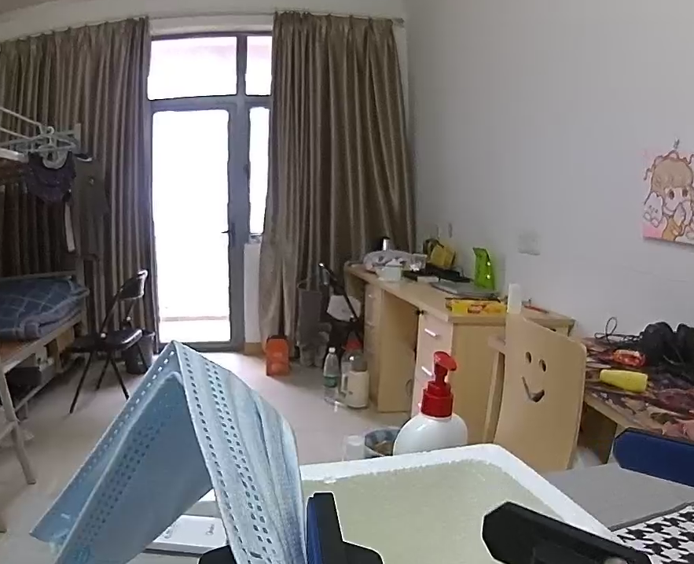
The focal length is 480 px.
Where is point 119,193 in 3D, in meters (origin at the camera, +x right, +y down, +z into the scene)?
(-1.659, -0.724, 3.321)

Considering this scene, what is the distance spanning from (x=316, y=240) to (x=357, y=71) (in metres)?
1.417

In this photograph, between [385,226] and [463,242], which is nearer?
[463,242]

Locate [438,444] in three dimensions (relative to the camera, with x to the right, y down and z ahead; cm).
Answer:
(7.9, 13.1, 38.2)

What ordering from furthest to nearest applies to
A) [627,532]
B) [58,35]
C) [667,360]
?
1. [58,35]
2. [667,360]
3. [627,532]

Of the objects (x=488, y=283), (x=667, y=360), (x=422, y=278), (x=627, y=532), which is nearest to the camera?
(x=627, y=532)

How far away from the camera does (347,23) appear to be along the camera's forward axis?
3.560m

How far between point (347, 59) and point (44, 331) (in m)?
2.944

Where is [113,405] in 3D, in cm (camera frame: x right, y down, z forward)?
(-136.8, 68.9, 253.9)

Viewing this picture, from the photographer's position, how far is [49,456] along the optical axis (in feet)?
6.084

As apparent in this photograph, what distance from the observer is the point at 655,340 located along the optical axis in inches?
45.05

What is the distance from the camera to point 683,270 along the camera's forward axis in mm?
1265

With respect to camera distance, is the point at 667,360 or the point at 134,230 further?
the point at 134,230

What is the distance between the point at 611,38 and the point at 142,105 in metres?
3.149

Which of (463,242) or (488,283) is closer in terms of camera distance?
(488,283)

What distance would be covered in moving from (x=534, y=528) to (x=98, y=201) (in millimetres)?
3653

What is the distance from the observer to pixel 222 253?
3.724m

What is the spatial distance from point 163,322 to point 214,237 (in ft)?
2.616

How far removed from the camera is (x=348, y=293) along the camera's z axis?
3484 millimetres

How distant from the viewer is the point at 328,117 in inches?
142.04

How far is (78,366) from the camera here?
2.992 meters

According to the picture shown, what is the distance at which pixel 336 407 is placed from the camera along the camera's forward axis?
2.728 m

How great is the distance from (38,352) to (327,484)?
2.999m
